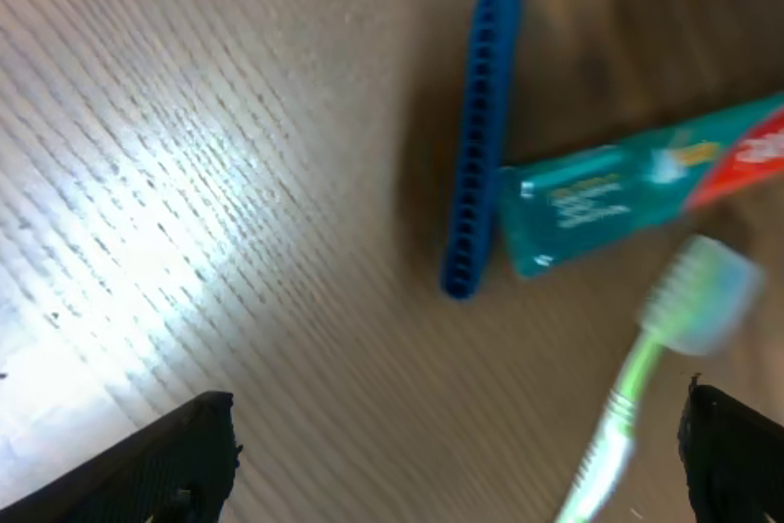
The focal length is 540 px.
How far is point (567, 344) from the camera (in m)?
0.183
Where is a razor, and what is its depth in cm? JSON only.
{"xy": [480, 114], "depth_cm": 15.1}
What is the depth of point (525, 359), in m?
0.183
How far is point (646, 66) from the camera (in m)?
0.157
